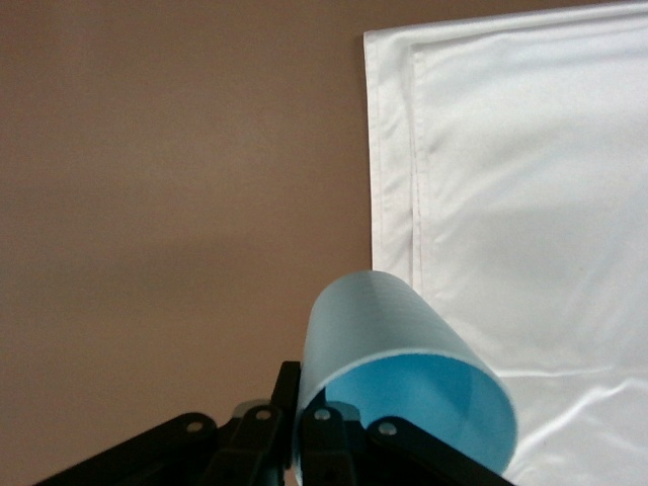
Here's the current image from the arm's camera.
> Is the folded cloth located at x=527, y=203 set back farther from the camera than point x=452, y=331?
yes
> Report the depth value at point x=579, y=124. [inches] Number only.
14.5
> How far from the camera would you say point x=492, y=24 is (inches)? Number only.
14.0
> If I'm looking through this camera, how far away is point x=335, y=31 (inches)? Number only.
14.5
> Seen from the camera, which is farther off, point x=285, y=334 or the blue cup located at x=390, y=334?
point x=285, y=334
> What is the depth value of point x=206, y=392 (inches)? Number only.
18.6
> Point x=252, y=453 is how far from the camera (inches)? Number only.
3.7
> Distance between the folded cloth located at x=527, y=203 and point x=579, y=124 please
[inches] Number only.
3.4
